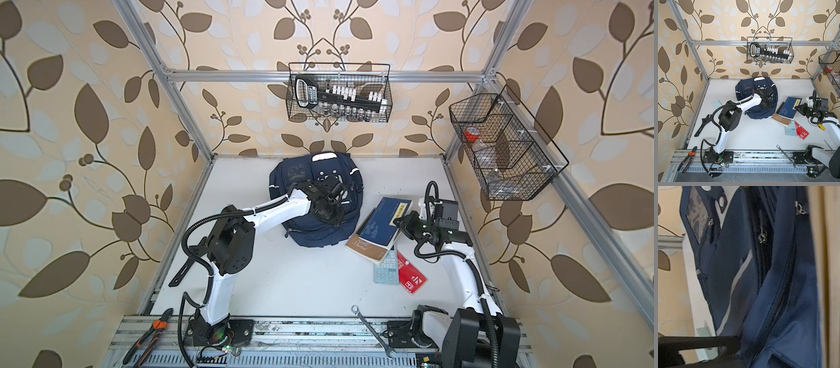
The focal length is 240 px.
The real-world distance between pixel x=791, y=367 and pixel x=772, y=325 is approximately 0.052 metres.
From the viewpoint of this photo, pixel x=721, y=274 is 0.401 metres away.
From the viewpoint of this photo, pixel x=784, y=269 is 0.241 metres away.
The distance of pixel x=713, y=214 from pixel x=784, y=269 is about 0.214 metres.
